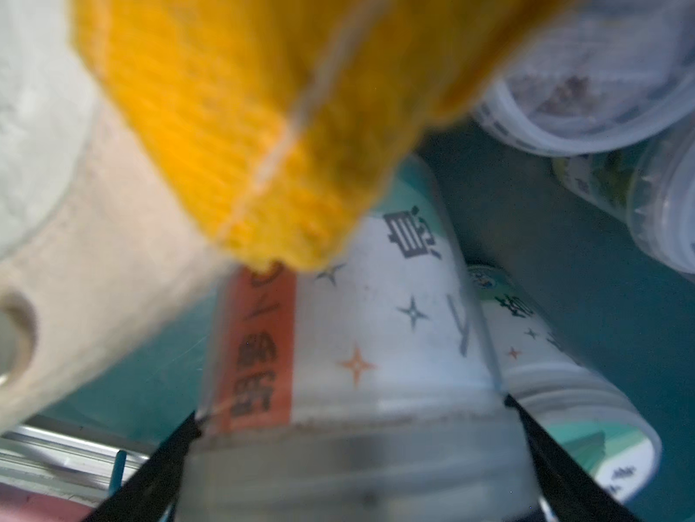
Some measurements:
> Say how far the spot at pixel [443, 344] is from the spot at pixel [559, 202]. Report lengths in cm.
13.6cm
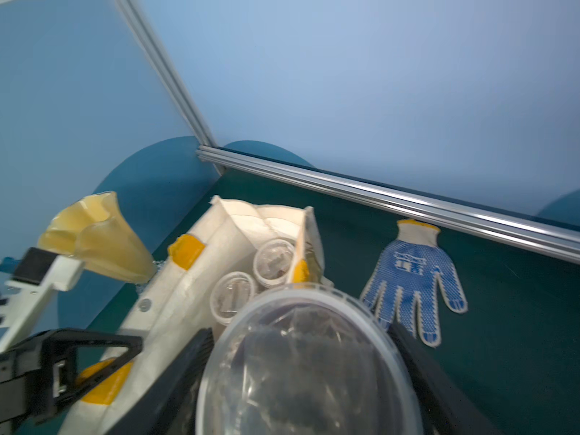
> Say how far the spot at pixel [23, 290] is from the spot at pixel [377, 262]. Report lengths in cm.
50.4cm
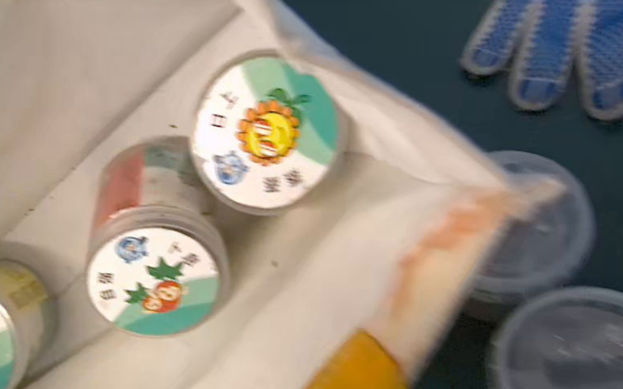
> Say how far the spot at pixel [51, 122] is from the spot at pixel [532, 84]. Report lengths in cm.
29.4cm
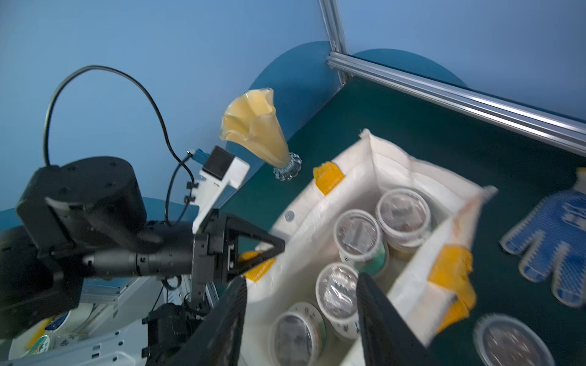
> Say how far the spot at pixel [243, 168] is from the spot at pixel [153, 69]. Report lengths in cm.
40.0cm
